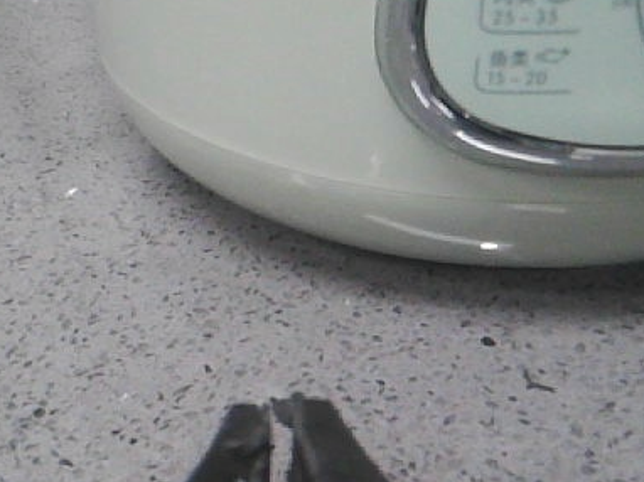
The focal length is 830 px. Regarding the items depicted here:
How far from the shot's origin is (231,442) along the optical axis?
0.105 metres

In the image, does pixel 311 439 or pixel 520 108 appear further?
pixel 520 108

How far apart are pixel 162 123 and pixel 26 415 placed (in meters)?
0.084

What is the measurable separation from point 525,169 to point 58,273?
5.04 inches

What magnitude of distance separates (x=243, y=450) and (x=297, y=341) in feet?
0.335

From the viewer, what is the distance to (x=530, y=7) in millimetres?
160

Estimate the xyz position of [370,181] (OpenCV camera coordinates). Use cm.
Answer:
(1.1, -1.4, 19.4)

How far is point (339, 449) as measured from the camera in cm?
10.0

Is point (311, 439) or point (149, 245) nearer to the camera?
point (311, 439)

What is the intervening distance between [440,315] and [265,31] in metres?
0.082

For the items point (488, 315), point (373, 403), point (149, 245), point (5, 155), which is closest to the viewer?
point (373, 403)

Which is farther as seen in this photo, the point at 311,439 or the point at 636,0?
the point at 636,0

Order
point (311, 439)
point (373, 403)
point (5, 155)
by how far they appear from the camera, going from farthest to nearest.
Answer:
point (5, 155) → point (373, 403) → point (311, 439)

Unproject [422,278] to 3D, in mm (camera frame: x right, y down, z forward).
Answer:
(27, 10, 225)

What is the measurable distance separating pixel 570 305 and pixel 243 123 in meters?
0.094

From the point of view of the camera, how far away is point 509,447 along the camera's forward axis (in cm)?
17.6

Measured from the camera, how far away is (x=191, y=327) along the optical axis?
209 mm

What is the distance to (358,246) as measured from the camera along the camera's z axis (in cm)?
22.0

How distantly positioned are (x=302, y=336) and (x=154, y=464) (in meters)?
0.051

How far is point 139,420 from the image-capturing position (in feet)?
0.596

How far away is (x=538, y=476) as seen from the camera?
17.0 cm

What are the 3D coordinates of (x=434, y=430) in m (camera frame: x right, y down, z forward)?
(0.024, 0.041, 0.180)

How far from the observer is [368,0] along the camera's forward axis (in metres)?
0.171
